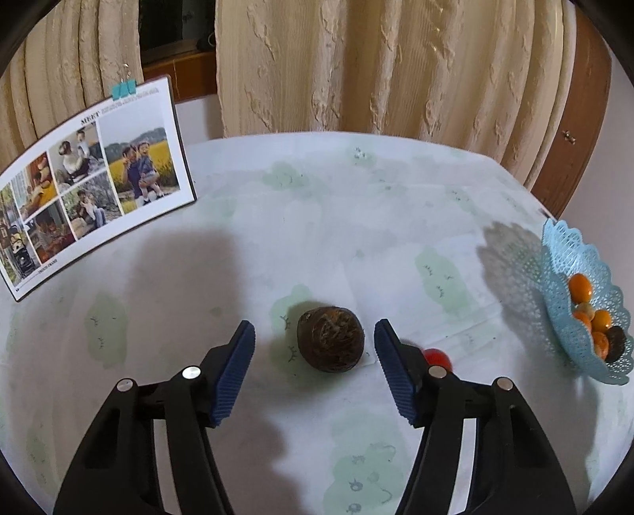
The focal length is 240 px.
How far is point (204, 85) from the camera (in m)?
0.415
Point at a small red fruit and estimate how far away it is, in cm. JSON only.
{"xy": [437, 357], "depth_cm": 12.1}
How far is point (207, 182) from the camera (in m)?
0.254
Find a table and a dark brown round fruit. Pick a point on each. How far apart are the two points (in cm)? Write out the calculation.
Table: pixel (356, 190), depth ≈ 25.7 cm
Dark brown round fruit: pixel (329, 339), depth ≈ 12.6 cm
Difference across the image ≈ 12.6 cm
Depth difference = 25.7 − 12.6 = 13.1 cm
Total distance = √(difference across the image² + depth difference²) = √(12.6² + 13.1²) = 18.2 cm
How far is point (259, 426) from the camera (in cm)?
10.9
